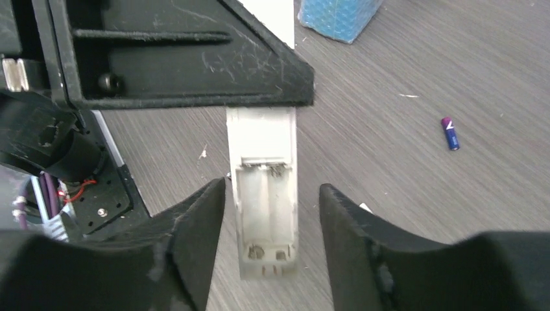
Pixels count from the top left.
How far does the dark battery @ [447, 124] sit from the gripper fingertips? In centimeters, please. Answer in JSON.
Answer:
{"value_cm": 29.9}
